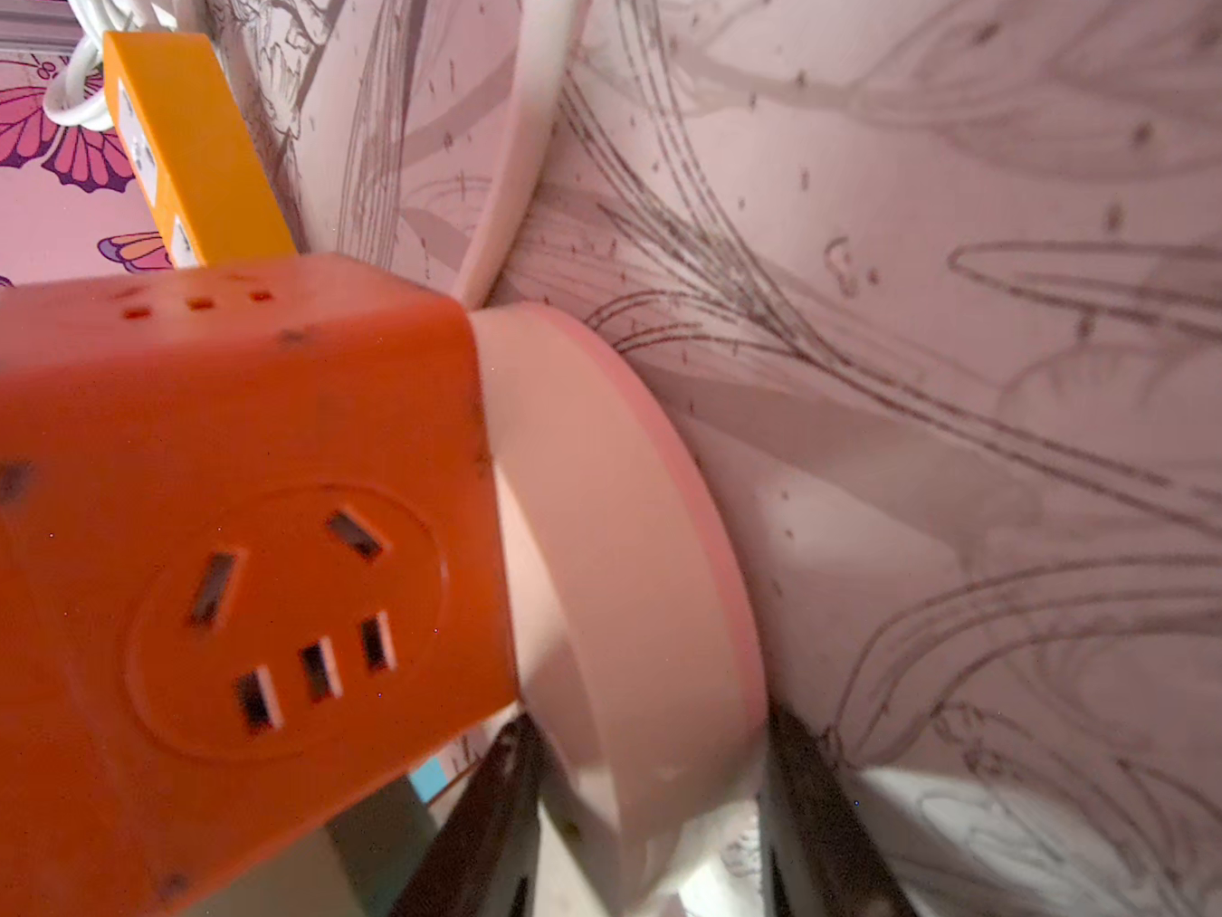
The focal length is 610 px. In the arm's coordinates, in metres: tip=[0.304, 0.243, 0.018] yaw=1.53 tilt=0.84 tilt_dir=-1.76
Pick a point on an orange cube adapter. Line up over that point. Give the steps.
Orange cube adapter: pixel (155, 600)
Where the gripper would land: (653, 756)
Error right in the picture ≈ -0.021 m
Error up in the picture ≈ 0.040 m
Picture right, in the arm's axes = (cos(yaw), sin(yaw)) = (cos(1.53), sin(1.53)) = (0.041, 0.999)
Picture up, in the arm's axes = (-sin(yaw), cos(yaw)) = (-0.999, 0.041)
Move = error right · picture right + error up · picture up = -0.021 · (0.041, 0.999) + 0.040 · (-0.999, 0.041) = (-0.041, -0.019) m
Goal = tip + move = (0.304, 0.243) + (-0.041, -0.019) = (0.263, 0.224) m
Distance to move = √((-0.041)² + (-0.019)²) = 0.045 m
Already lined up (within 0.02 m)? 0.045 ≥ 0.02, so no
